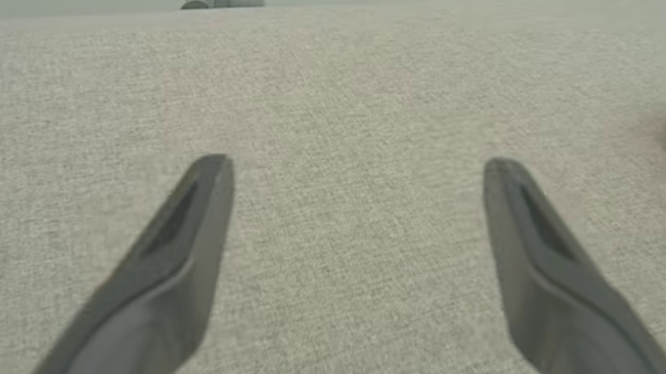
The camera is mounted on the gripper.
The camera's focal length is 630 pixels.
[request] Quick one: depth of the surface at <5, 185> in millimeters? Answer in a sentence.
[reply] That's 227 millimetres.
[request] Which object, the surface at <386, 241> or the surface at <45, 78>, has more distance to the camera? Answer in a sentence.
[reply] The surface at <45, 78> is more distant.
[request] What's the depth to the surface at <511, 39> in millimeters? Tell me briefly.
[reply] Depth: 395 millimetres.
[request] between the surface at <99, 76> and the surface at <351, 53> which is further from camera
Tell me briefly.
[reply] Looks like the surface at <351, 53>.
